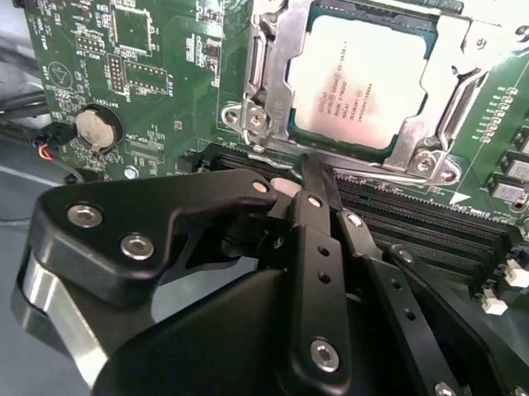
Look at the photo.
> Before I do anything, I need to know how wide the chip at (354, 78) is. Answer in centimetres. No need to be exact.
About 5 centimetres across.
